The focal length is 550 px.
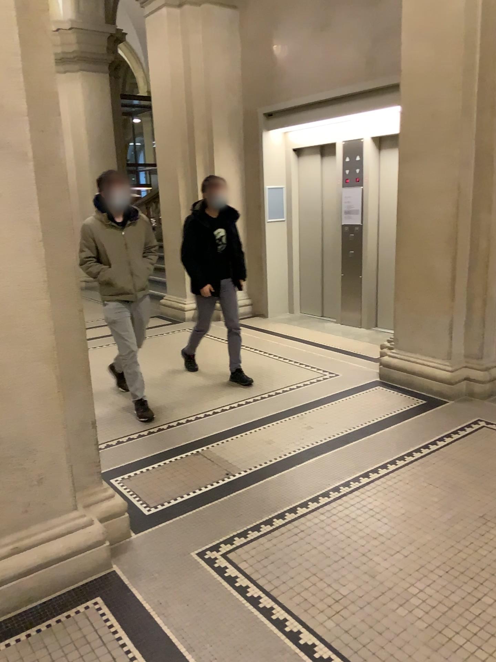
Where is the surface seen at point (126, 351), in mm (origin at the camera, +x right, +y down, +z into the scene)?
(-907, 211, 4133)

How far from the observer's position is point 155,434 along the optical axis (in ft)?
12.6

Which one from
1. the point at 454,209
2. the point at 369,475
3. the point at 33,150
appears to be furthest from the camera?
the point at 454,209

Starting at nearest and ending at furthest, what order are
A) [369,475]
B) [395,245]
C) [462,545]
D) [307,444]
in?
[462,545], [369,475], [307,444], [395,245]

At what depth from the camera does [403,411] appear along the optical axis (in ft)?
13.3

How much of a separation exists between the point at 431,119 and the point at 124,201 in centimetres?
238

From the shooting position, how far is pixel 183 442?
3.70 m

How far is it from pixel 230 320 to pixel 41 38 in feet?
9.74

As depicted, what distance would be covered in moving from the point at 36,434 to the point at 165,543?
0.84 meters

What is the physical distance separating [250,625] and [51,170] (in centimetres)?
197

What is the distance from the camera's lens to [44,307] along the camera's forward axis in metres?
2.23

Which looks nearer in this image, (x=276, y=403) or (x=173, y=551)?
(x=173, y=551)

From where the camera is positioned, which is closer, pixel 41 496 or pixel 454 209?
pixel 41 496

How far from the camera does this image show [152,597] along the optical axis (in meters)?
2.25

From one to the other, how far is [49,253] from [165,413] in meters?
2.23

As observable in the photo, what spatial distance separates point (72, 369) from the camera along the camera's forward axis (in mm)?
2436

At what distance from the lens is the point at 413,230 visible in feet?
14.5

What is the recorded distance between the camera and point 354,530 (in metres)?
2.66

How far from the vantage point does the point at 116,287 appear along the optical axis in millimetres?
4105

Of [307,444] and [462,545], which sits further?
[307,444]

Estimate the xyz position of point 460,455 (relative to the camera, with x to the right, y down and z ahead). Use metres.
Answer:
(1.29, 0.80, 3.33)

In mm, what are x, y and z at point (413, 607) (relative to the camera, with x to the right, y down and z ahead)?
(650, 1108, 2143)

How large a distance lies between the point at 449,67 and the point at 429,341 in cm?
207
